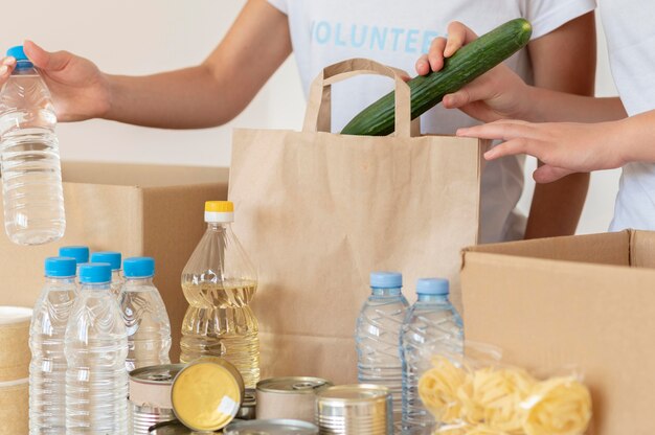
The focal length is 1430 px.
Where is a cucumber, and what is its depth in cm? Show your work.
Location: (444, 78)
Edge pixels: (341, 133), (532, 26)
Size in the image = √((532 − 341)² + (133 − 26)²) = 219 px
Real size ≈ 27.0 cm
Distance = focal length × real size / size in the image = 1430 × 27.0 / 219 = 176.3 cm
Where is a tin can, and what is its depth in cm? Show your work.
Location: (289, 397)
Edge pixels: (257, 402), (331, 385)
Size in the image = √((331 − 257)² + (402 − 385)²) = 76 px
Real size ≈ 7.6 cm
Distance = focal length × real size / size in the image = 1430 × 7.6 / 76 = 143.0 cm
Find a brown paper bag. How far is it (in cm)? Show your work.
Location: (345, 223)
Edge pixels: (264, 376), (408, 88)
Size in the image = √((408 − 264)² + (376 − 88)²) = 322 px
Real size ≈ 37.8 cm
Distance = focal length × real size / size in the image = 1430 × 37.8 / 322 = 167.9 cm
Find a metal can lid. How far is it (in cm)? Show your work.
Location: (293, 385)
Edge pixels: (257, 385), (331, 384)
Size in the image = √((331 − 257)² + (385 − 384)²) = 74 px
Real size ≈ 7.7 cm
Distance = focal length × real size / size in the image = 1430 × 7.7 / 74 = 148.8 cm
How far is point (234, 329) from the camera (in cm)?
173.8
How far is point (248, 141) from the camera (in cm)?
170.5
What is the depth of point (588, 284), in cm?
134.7
